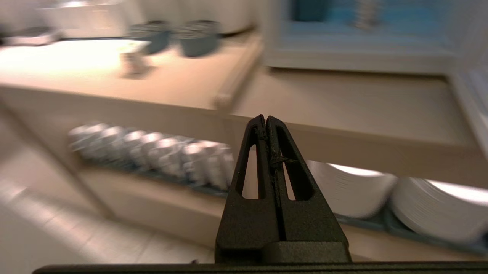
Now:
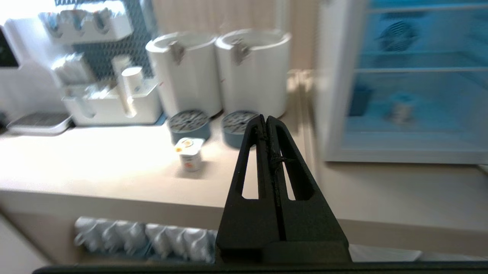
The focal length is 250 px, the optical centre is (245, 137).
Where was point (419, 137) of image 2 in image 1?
[376, 41]
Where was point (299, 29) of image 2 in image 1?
out of view
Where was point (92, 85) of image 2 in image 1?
out of view
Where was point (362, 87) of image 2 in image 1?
out of view
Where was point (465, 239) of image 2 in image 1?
[385, 149]
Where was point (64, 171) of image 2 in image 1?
[33, 70]
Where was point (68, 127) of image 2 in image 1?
[55, 40]
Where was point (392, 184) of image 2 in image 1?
[327, 91]
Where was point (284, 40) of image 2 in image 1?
out of view
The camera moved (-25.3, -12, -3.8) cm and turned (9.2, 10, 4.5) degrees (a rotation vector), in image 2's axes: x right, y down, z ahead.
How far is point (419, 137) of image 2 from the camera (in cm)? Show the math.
In image 1: (376, 41)
Lens distortion: small
Corrected for the turn = (376, 41) rotated by (-9.2, -10, -4.5) degrees = (315, 82)
Parallax in x = 315 − 419 = -104 px
Pixels from centre = 315 − 245 = 70 px
Depth = (focal length × move right − pixels from centre × move ahead) / parallax = (250 × (-25.3) − 70 × (-3.8)) / (-104) = (-6325 − (-266)) / (-104) = -6059 / (-104) = 58.3 cm
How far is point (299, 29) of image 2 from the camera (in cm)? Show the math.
In image 1: out of view, so can't triangulate
Estimated depth ≈ 92.4 cm
